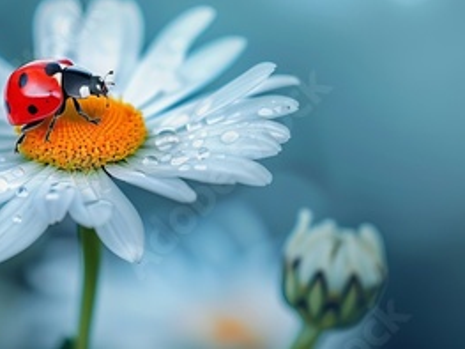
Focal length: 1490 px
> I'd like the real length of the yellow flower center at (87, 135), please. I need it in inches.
0.4 in
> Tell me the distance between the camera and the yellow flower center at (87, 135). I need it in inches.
5.2 in
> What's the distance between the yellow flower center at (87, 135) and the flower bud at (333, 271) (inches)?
1.0 in
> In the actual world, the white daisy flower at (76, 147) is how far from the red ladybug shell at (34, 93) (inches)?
0.3 in
